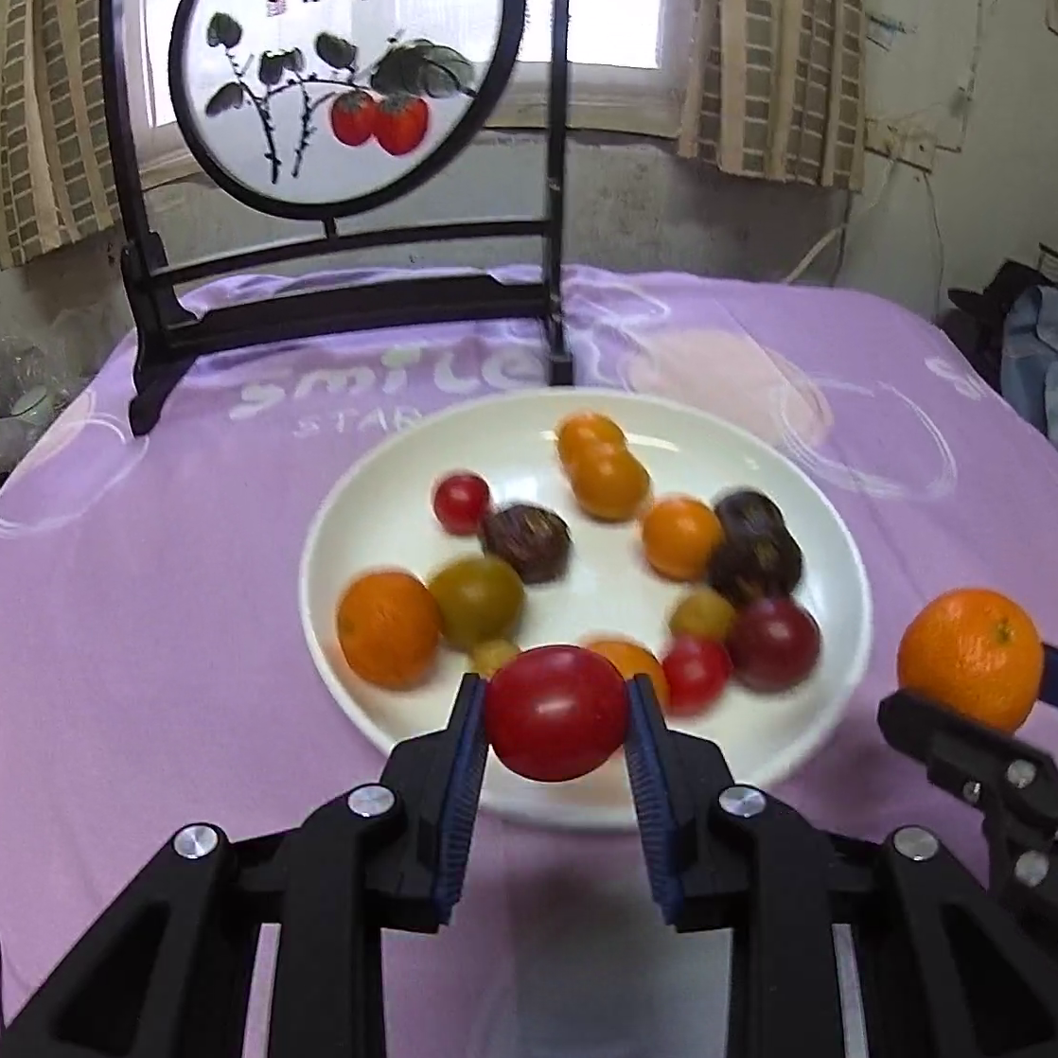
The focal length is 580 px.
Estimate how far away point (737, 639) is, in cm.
21.6
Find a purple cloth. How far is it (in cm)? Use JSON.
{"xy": [107, 679], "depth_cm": 22.1}
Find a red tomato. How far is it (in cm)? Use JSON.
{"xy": [554, 710], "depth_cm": 10.7}
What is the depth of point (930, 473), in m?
0.344
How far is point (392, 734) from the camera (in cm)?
18.9
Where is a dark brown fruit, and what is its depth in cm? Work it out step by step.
Position in the image: (533, 538)
Endpoints: (494, 512), (565, 567)
Span in the image = √((565 − 494)² + (567 − 512)²) = 90 px
Actual span ≈ 4.1 cm
Distance from the camera = focal length × actual span ÷ span in the image = 580 × 4.1 ÷ 90 = 26.4 cm
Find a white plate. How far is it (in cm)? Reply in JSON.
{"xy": [375, 518], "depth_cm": 28.2}
